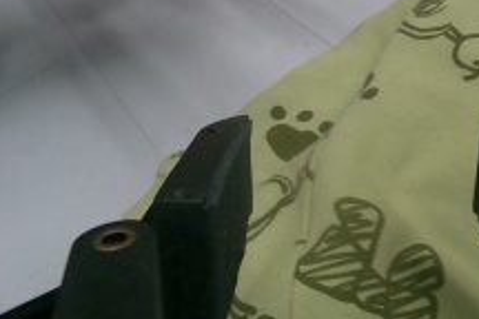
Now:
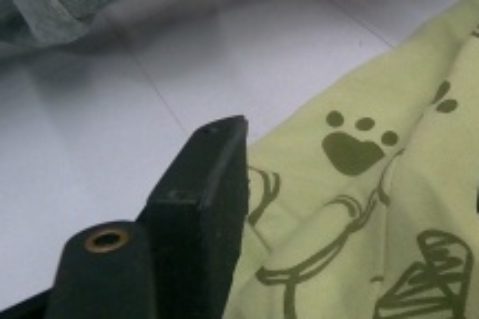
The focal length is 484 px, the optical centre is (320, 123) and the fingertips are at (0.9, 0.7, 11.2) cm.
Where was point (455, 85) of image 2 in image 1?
[379, 75]
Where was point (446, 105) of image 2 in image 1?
[369, 93]
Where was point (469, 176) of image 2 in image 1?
[384, 152]
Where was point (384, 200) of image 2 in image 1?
[309, 176]
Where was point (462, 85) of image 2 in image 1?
[385, 75]
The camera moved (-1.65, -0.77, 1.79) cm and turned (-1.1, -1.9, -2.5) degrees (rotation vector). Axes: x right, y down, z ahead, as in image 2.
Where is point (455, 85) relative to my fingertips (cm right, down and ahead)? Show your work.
In image 1: (379, 75)
Lens distortion: small
With the camera's turn undone = (379, 75) rotated by (1.1, 1.9, 2.5) degrees = (398, 68)
Disparity in x = 398 − 455 = -57 px
Pixels from centre = 398 − 320 = 78 px
Depth = (focal length × move right − pixels from centre × move ahead) ÷ disparity = (484 × (-1.65) − 78 × 1.79) ÷ (-57) = (-798.6 − 139.62) ÷ (-57) = -938.22 ÷ (-57) = 16.5 cm
Right of the camera = (x − centre x) × depth ÷ focal length = (455 − 320) × 16.5 ÷ 484 = 4.6 cm
Down from the camera = (y − centre y) × depth ÷ focal length = (85 − 123) × 16.5 ÷ 484 = -1.3 cm
From the fingertips = (right, down, depth) − fingertips = (4.6, -1.3, 16.5) − (0.9, 0.7, 11.2) = (3.7, -2.0, 5.3) cm
Is that point where the fingertips would close? no
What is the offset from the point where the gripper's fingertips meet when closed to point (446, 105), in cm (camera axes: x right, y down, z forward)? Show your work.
In image 1: (369, 93)
Lens distortion: small
With the camera's turn undone = (369, 93) rotated by (1.1, 1.9, 2.5) degrees = (387, 86)
Disparity in x = 387 − 446 = -59 px
Pixels from centre = 387 − 320 = 67 px
Depth = (focal length × move right − pixels from centre × move ahead) ÷ disparity = (484 × (-1.65) − 67 × 1.79) ÷ (-59) = (-798.6 − 119.93) ÷ (-59) = -918.53 ÷ (-59) = 15.6 cm
Right of the camera = (x − centre x) × depth ÷ focal length = (446 − 320) × 15.6 ÷ 484 = 4.1 cm
Down from the camera = (y − centre y) × depth ÷ focal length = (105 − 123) × 15.6 ÷ 484 = -0.6 cm
From the fingertips = (right, down, depth) − fingertips = (4.1, -0.6, 15.6) − (0.9, 0.7, 11.2) = (3.2, -1.3, 4.4) cm
Is that point where the fingertips would close? no
